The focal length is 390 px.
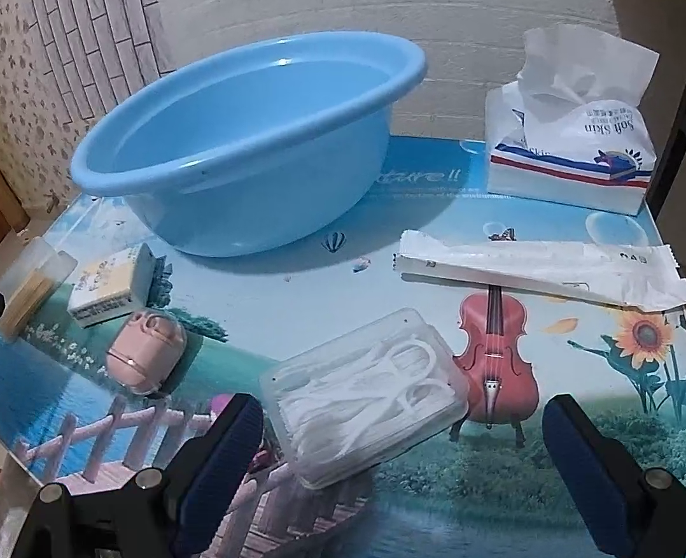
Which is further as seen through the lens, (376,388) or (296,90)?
(296,90)

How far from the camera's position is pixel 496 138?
238 mm

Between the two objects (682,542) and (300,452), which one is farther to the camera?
(300,452)

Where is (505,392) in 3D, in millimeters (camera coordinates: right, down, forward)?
(73, 52, 162)

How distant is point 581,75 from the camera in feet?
0.680

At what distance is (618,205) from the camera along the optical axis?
0.223m

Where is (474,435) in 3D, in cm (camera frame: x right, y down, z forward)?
(5.5, 6.8, 15.1)

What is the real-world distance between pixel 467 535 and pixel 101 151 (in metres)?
0.320

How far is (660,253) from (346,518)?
0.238 meters

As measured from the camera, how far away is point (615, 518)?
5.4 centimetres

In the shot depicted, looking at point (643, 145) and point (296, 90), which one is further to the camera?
point (296, 90)

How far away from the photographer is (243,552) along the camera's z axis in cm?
13.1

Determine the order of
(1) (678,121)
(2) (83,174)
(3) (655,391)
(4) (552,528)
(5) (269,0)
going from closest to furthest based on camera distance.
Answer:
(4) (552,528) < (3) (655,391) < (2) (83,174) < (1) (678,121) < (5) (269,0)

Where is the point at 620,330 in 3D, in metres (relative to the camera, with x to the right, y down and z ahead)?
(0.147, 0.028, 0.169)

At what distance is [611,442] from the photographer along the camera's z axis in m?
0.071

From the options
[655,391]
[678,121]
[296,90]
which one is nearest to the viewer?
[655,391]

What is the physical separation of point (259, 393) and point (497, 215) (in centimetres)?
18.5

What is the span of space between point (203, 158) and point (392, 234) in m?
0.133

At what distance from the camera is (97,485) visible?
156 mm

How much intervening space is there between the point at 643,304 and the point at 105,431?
1.026 feet

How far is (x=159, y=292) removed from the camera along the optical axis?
9.63 inches

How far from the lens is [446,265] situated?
0.648 ft

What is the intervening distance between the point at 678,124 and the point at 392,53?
20.88 inches
